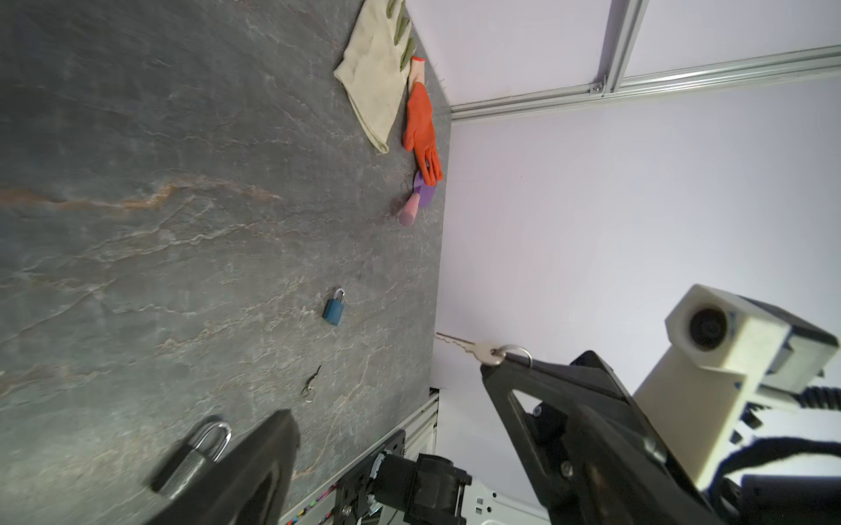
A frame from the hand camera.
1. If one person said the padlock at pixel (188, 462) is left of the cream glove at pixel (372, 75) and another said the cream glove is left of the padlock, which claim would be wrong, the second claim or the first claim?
the second claim
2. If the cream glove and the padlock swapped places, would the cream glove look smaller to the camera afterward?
no
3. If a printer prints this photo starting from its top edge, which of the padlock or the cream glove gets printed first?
the cream glove
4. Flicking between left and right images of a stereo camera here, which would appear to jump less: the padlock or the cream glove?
the cream glove
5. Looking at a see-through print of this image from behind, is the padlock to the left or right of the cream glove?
right
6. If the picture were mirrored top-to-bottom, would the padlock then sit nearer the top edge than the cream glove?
yes
